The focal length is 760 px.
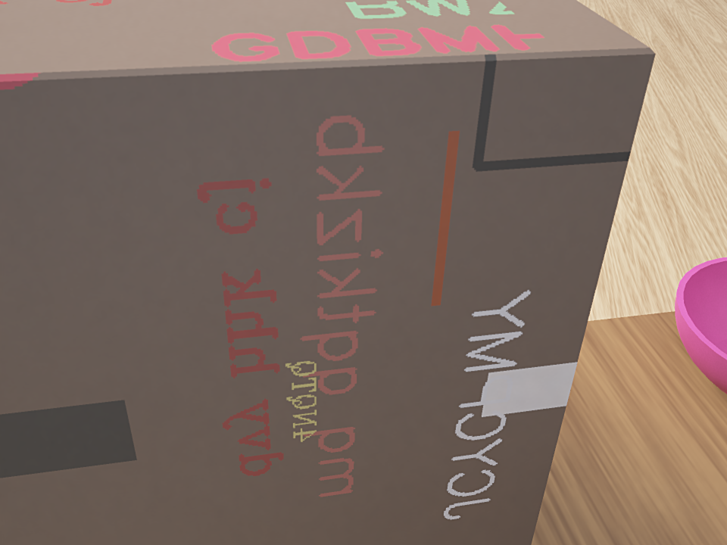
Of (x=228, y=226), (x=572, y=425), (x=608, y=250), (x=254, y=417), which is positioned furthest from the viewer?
(x=608, y=250)

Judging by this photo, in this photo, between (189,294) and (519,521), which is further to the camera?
(519,521)

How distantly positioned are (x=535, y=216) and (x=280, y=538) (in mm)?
97

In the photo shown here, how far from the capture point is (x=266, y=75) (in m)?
0.114

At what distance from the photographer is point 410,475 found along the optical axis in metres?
0.175

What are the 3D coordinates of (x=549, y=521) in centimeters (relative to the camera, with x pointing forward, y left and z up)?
(29.2, -7.2, -9.6)

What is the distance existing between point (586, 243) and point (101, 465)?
4.18 inches

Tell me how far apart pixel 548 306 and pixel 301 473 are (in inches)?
2.55

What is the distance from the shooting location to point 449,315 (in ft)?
0.490

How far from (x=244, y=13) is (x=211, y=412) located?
0.077 meters

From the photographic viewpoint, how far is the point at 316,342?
14.6 cm

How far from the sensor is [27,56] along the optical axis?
0.372 feet

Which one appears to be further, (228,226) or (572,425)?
(572,425)

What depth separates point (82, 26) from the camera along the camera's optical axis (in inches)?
4.97

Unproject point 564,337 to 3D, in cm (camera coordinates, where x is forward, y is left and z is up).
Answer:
(15.9, -4.2, -1.4)

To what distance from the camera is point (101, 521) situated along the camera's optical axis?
0.163 meters

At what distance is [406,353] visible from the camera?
0.153m

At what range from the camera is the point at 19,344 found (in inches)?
5.23

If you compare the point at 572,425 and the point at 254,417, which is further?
the point at 572,425

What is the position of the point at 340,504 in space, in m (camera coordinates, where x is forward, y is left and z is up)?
(0.176, 0.005, -0.054)

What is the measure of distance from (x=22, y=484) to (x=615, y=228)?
40.1 centimetres

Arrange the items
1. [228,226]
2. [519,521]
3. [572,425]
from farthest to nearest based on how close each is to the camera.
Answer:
1. [572,425]
2. [519,521]
3. [228,226]

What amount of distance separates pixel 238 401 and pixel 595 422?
228 millimetres
